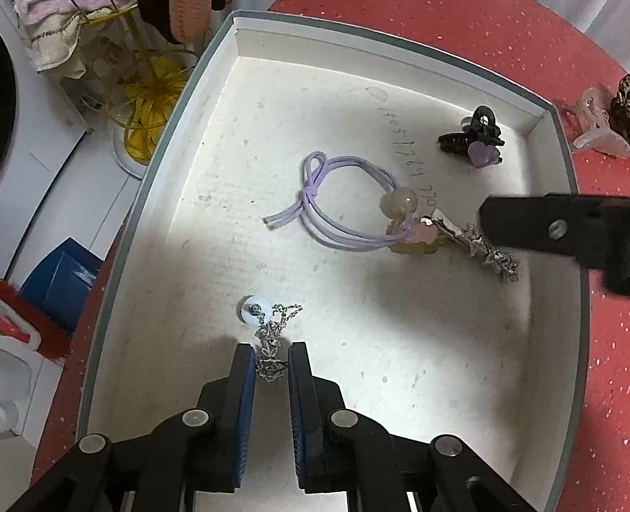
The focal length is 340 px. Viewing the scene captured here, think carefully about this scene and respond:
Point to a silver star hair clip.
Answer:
(482, 243)

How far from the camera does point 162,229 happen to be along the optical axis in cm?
13.8

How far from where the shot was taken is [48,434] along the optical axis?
0.362ft

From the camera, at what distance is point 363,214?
155mm

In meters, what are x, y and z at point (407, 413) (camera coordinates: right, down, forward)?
(0.042, 0.068, 0.132)

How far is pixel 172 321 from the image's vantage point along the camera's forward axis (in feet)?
0.44

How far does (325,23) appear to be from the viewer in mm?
156

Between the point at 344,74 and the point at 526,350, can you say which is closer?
the point at 526,350

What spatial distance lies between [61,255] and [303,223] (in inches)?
31.21

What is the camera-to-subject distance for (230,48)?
163 mm

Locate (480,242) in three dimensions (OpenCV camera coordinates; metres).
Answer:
(0.081, -0.007, 0.149)

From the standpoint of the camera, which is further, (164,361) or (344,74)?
(344,74)

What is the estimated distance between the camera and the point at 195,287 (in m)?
0.14

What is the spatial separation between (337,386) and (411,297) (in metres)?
0.07

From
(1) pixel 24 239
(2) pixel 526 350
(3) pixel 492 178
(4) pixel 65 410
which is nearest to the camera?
(4) pixel 65 410

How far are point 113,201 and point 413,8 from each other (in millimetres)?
778

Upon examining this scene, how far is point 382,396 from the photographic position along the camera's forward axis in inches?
5.25

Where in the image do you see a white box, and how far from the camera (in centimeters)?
(549, 158), 16.8 centimeters

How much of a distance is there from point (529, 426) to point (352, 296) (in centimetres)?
12.2
